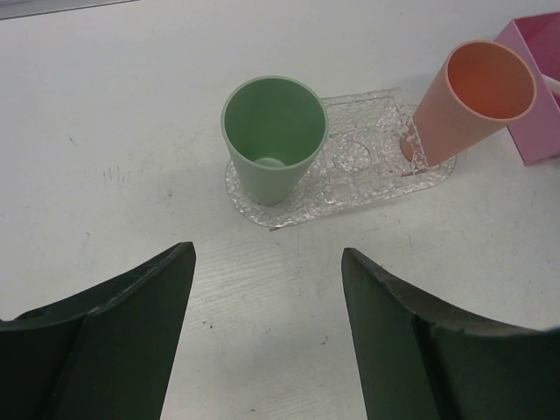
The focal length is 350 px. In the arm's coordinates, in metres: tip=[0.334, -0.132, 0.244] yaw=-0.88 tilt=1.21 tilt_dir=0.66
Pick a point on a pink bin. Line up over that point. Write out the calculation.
Pink bin: pixel (537, 129)
Spot straight below the gripper: (255, 297)
Offset right in the image ≈ 0.331 m
Offset up in the image ≈ 0.200 m
Image right, in the arm's axes = (cos(yaw), sin(yaw)) = (cos(-0.88), sin(-0.88)) = (0.637, -0.771)
Image up, in the arm's axes = (-sin(yaw), cos(yaw)) = (0.771, 0.637)
Move = offset right × image right + offset up × image up = 0.331 × (0.637, -0.771) + 0.200 × (0.771, 0.637) = (0.365, -0.128) m
New position = tip + move = (0.334, -0.132) + (0.365, -0.128) = (0.699, -0.260) m
Distance to move = √(0.365² + (-0.128)²) = 0.387 m
Lined up already (within 0.02 m)? 0.387 ≥ 0.02, so no
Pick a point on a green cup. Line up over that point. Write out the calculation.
Green cup: pixel (275, 122)
Spot straight below the gripper: (255, 297)
Offset right in the image ≈ 0.012 m
Offset up in the image ≈ 0.162 m
Image right, in the arm's axes = (cos(yaw), sin(yaw)) = (cos(-0.88), sin(-0.88)) = (0.637, -0.771)
Image up, in the arm's axes = (-sin(yaw), cos(yaw)) = (0.771, 0.637)
Move = offset right × image right + offset up × image up = 0.012 × (0.637, -0.771) + 0.162 × (0.771, 0.637) = (0.133, 0.094) m
New position = tip + move = (0.334, -0.132) + (0.133, 0.094) = (0.467, -0.038) m
Distance to move = √(0.133² + 0.094²) = 0.163 m
Lined up already (within 0.02 m)? 0.163 ≥ 0.02, so no
